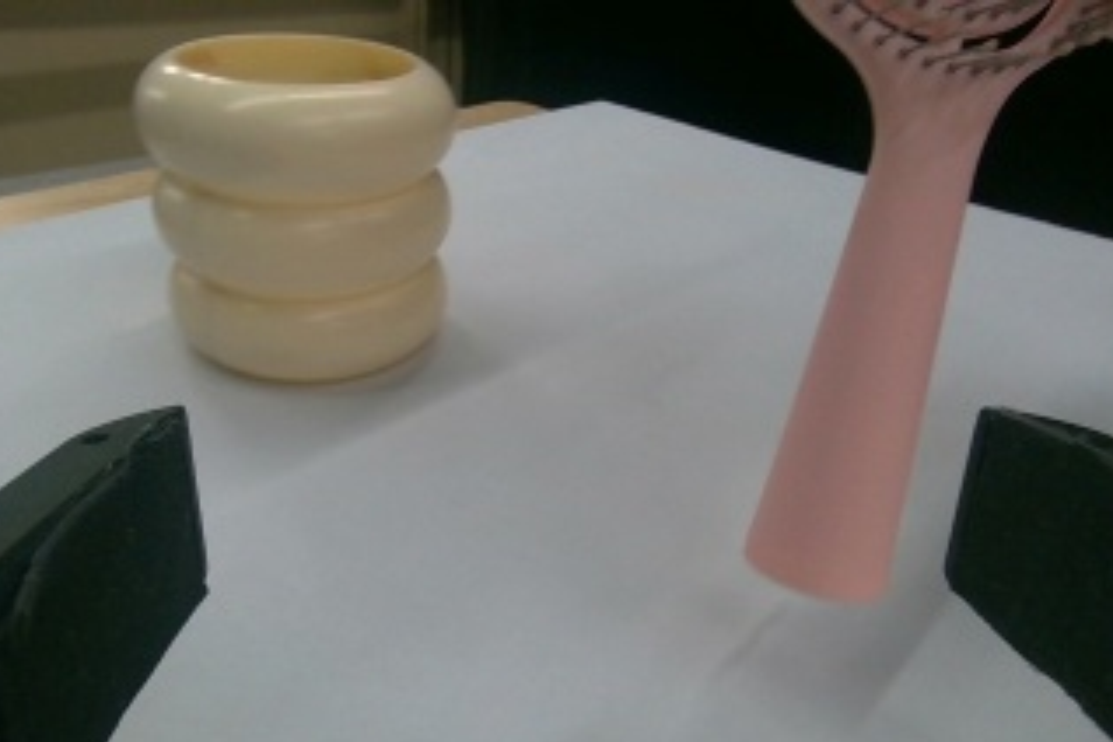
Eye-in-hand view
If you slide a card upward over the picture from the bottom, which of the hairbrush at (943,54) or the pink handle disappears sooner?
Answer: the pink handle
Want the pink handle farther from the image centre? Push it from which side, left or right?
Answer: left
